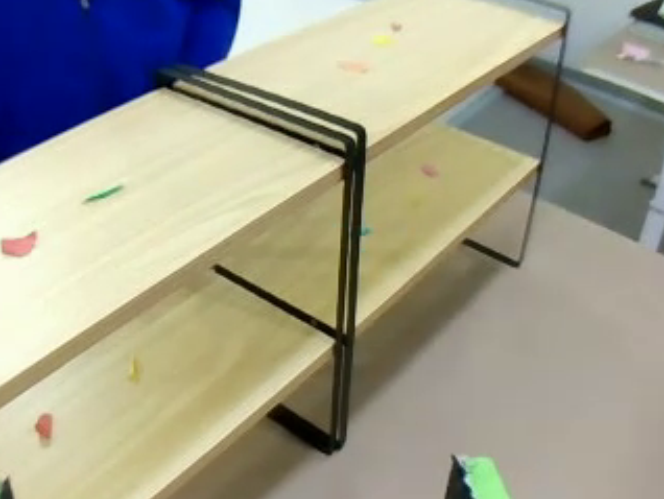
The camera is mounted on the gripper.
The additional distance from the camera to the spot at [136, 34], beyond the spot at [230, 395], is 21.1cm.
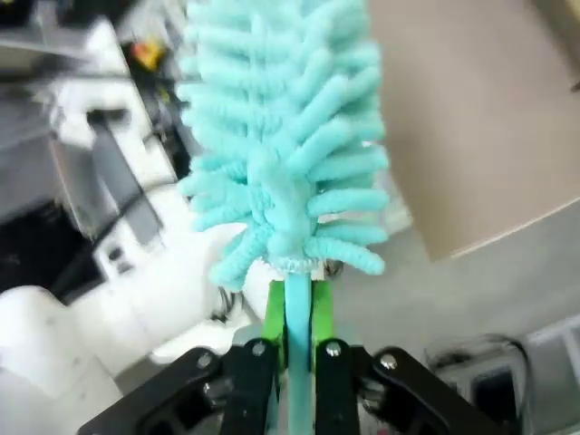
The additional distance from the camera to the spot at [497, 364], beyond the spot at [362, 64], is 114.6cm.
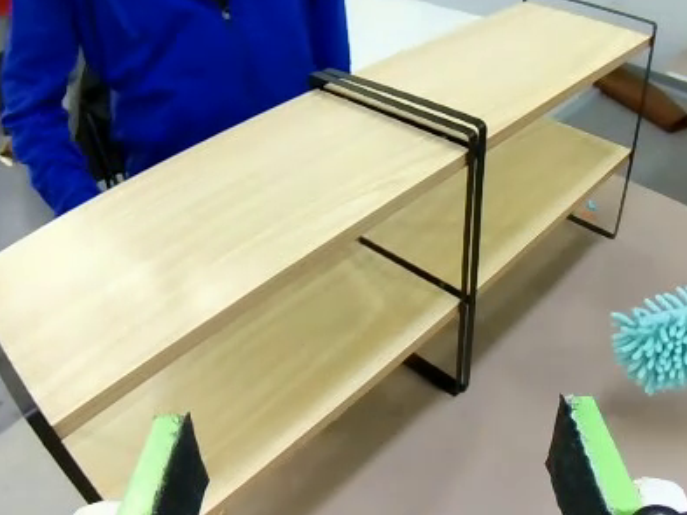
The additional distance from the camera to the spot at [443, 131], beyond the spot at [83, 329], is 14.4cm.
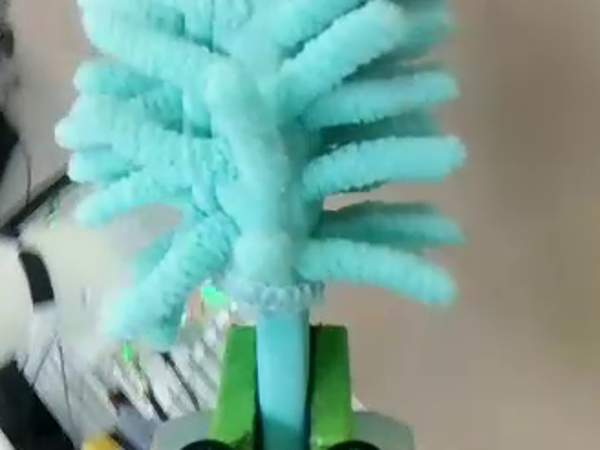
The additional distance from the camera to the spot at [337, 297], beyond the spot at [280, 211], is 34.9cm.
